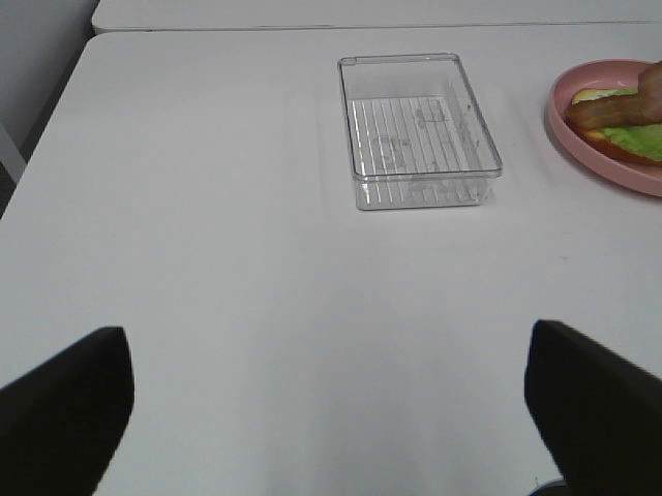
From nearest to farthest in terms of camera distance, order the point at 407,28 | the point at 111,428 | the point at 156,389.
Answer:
the point at 111,428 < the point at 156,389 < the point at 407,28

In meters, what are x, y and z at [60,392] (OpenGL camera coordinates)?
(-0.047, -0.029, -0.090)

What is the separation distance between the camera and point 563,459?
107 millimetres

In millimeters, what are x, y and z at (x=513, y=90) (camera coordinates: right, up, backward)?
(218, 160, -608)

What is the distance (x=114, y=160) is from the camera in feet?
1.713

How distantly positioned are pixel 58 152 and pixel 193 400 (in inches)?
12.54

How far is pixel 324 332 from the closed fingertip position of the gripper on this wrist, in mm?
280

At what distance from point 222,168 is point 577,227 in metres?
0.342

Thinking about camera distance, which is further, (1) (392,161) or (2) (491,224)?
(1) (392,161)

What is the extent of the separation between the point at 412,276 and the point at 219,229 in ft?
0.580

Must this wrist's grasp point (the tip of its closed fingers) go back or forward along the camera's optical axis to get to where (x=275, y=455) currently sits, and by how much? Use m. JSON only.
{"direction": "forward", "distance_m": 0.217}

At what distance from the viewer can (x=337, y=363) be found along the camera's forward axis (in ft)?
1.246

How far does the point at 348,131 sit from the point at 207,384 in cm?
28.2

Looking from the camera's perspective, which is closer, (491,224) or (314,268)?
(314,268)

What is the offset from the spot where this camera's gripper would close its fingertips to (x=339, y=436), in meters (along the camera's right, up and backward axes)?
(0.007, -0.111, -0.224)

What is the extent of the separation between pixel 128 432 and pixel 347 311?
176 mm

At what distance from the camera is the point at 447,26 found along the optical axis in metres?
0.702

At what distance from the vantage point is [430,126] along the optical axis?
1.846 feet

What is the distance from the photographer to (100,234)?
0.460 meters

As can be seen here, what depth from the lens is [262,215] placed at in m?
0.476

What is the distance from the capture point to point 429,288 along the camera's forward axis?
424 mm

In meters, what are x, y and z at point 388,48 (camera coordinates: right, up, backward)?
(0.077, 0.231, -0.667)

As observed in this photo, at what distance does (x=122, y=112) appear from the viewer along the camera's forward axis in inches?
22.60

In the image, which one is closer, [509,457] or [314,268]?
[509,457]

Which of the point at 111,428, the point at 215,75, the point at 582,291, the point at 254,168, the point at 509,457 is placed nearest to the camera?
the point at 111,428

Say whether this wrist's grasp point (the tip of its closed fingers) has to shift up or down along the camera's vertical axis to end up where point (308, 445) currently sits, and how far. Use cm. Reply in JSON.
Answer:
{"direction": "down", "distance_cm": 11.5}

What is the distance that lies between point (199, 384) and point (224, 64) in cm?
41.6
